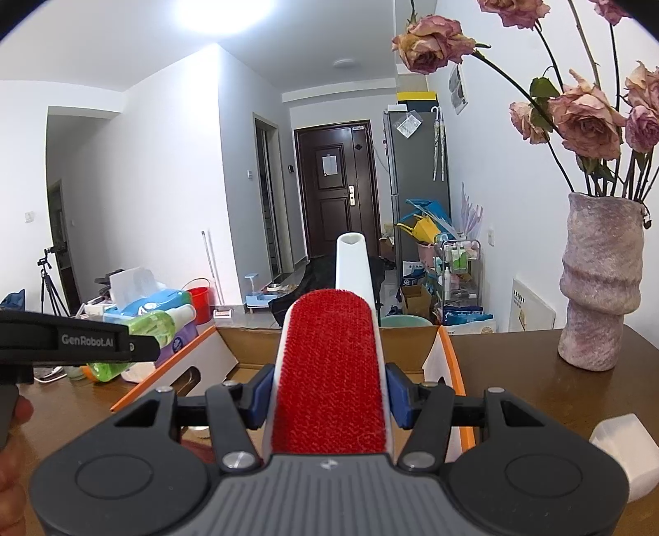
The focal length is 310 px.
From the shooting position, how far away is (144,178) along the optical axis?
258.9 cm

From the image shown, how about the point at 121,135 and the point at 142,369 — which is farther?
the point at 121,135

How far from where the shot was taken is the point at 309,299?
167 millimetres

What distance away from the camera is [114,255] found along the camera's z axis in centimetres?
298.3

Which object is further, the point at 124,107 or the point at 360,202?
the point at 360,202

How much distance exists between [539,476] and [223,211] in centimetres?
284.0

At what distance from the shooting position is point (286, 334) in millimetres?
145

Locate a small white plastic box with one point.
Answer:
(626, 453)

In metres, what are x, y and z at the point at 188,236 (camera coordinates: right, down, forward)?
(-1.381, -0.593, 2.703)

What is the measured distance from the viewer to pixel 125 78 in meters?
2.069

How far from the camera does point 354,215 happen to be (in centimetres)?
452.1

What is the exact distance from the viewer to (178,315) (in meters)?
0.250

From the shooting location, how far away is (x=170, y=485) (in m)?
0.044

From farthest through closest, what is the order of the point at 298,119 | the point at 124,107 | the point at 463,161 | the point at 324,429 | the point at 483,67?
the point at 298,119, the point at 124,107, the point at 463,161, the point at 483,67, the point at 324,429

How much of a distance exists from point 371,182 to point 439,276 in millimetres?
2785

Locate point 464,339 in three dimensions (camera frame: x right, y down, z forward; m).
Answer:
(0.217, 0.068, 0.464)

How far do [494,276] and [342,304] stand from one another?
5.418ft

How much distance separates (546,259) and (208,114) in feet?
9.214
